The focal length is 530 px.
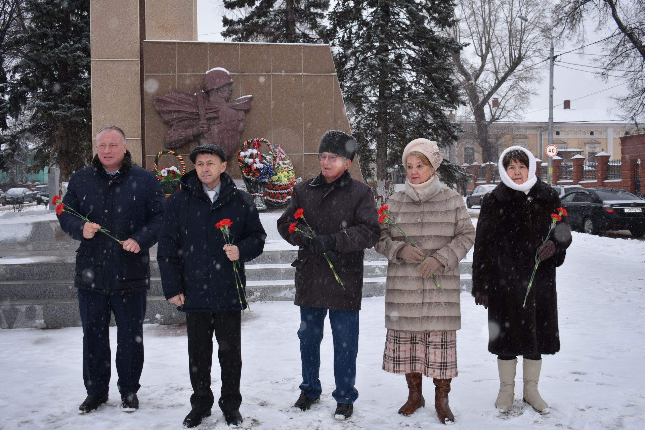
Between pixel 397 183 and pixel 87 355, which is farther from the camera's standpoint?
pixel 397 183

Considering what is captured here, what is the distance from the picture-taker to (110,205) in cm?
342

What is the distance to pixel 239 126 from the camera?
8.90 metres

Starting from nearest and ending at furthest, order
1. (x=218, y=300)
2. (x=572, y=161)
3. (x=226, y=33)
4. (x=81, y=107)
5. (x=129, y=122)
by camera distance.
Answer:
(x=218, y=300), (x=129, y=122), (x=81, y=107), (x=226, y=33), (x=572, y=161)

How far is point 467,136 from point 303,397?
144ft

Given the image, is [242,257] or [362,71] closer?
[242,257]

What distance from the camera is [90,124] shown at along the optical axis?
1891 centimetres

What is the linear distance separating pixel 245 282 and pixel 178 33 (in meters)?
7.73

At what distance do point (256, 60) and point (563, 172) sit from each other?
83.8 feet

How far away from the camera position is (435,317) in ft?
10.5

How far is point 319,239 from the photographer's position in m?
3.11

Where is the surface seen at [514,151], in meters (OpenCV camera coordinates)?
(1.24, -0.41, 3.41)

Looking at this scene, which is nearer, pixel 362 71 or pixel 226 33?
pixel 362 71

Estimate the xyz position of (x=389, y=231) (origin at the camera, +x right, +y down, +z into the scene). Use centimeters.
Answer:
(44, 11, 349)

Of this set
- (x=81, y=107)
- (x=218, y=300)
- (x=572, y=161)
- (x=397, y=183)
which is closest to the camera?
(x=218, y=300)

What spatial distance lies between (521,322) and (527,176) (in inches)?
35.8

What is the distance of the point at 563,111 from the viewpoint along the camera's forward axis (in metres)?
55.5

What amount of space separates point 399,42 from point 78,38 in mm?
11315

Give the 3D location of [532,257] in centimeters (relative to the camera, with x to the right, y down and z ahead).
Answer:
(131, 27, 330)

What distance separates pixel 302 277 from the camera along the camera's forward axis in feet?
10.9

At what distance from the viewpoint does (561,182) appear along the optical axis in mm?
29125

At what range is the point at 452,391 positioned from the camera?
3625 mm

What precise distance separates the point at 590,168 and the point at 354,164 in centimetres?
2269
